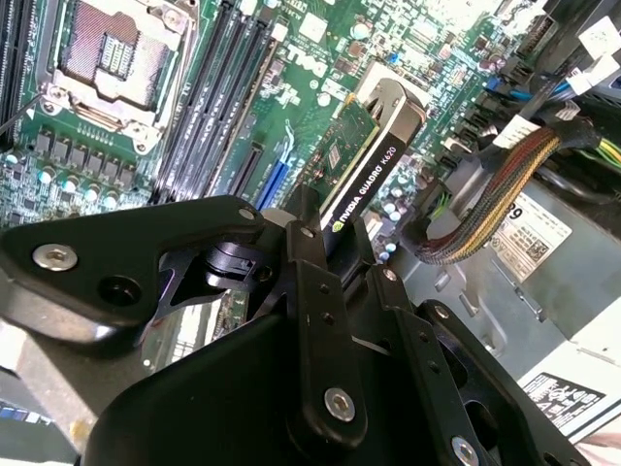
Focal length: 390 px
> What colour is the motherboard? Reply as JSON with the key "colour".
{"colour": "green"}
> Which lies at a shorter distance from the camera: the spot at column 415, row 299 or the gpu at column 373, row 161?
gpu at column 373, row 161
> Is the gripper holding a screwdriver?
No, there's no screwdriver.
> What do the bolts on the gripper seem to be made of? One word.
Metal
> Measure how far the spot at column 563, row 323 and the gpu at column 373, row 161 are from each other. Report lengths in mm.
132
